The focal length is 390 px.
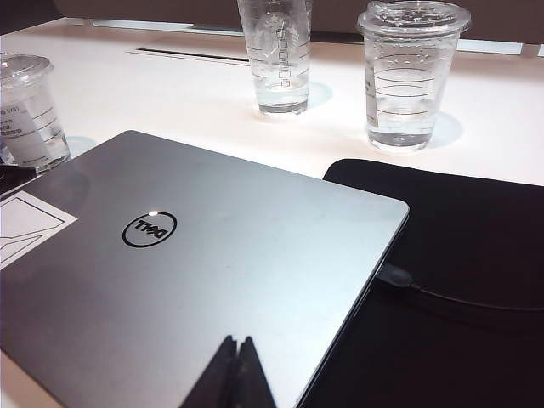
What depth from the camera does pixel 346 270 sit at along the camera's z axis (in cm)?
24.6

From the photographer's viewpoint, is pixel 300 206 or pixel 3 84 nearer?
pixel 300 206

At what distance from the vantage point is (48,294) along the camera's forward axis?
251 millimetres

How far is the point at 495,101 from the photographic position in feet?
1.548

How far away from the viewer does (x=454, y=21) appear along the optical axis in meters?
0.323

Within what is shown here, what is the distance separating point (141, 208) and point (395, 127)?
249 millimetres

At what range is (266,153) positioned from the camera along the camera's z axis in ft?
1.362

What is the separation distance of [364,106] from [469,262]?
278 mm

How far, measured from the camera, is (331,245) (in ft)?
0.867

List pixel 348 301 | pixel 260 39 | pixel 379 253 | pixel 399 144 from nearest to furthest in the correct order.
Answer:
pixel 348 301, pixel 379 253, pixel 399 144, pixel 260 39

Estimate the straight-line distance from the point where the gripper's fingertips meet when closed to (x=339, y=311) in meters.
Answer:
0.137

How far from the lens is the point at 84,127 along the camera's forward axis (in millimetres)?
504

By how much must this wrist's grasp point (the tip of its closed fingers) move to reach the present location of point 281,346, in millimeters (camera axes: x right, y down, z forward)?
(12, 40, 113)

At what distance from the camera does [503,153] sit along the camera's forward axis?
14.88 inches

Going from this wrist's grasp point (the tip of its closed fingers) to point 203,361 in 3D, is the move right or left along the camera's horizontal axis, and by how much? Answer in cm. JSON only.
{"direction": "left", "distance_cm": 3.0}

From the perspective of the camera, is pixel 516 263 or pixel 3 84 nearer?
pixel 516 263

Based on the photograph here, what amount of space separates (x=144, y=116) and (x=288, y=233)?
0.334 m

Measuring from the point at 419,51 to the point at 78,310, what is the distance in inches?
12.77

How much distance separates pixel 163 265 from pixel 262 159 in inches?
7.05

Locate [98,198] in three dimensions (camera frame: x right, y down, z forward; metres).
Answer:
(-0.153, -0.004, 0.333)

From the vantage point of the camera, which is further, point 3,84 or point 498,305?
point 3,84

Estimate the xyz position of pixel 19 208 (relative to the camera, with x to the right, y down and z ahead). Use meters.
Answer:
(-0.220, 0.005, 0.332)

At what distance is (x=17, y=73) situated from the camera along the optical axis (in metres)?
0.362

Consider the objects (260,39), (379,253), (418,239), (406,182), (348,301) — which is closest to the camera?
(348,301)

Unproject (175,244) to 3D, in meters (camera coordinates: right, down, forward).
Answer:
(-0.073, 0.030, 0.278)

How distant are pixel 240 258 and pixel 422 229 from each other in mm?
140

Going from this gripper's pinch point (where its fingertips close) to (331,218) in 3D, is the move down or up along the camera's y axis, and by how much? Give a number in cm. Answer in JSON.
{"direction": "up", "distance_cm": 2.5}
